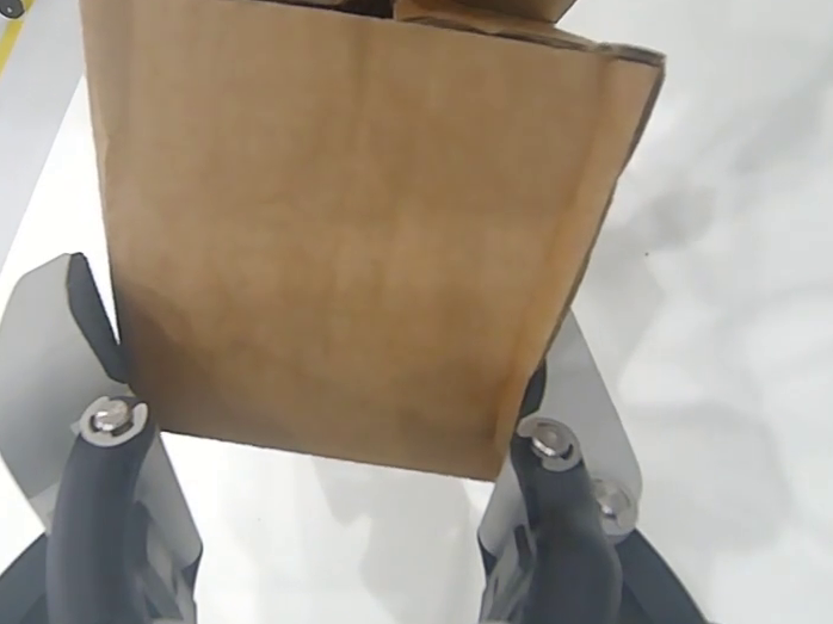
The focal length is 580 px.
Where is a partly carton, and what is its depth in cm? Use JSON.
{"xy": [362, 164], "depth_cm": 9.1}
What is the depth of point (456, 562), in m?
0.176
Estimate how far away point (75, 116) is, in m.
0.328
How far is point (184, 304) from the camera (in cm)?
10.6
